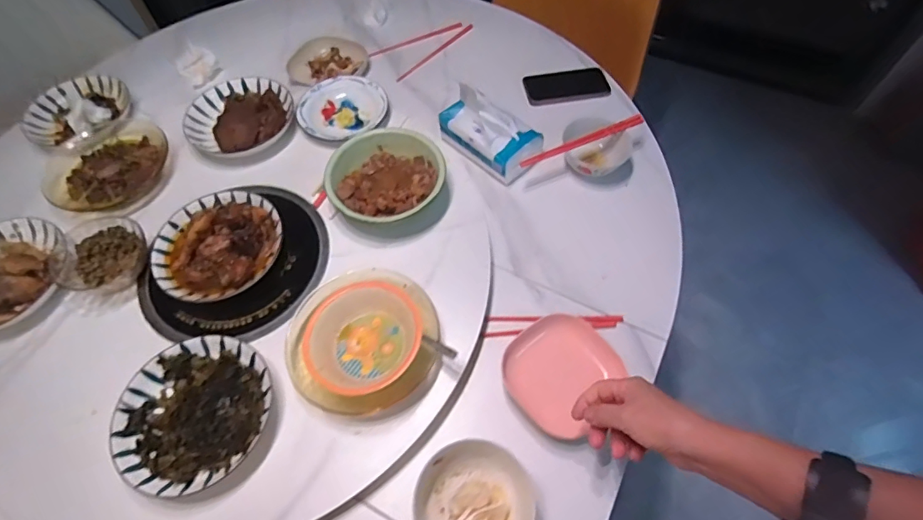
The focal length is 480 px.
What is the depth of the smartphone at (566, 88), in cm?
90.8
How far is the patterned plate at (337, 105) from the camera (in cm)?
83.4
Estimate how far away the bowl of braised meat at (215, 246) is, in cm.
67.9
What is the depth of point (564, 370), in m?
0.60
